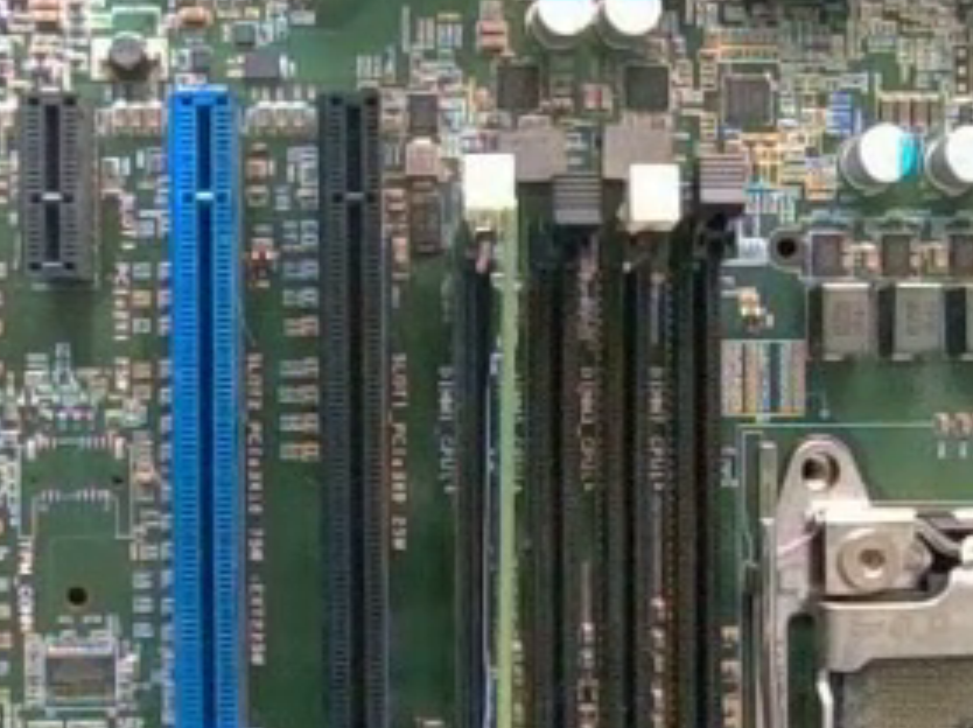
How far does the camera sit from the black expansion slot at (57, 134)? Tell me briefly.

Looks like 0.191 m.

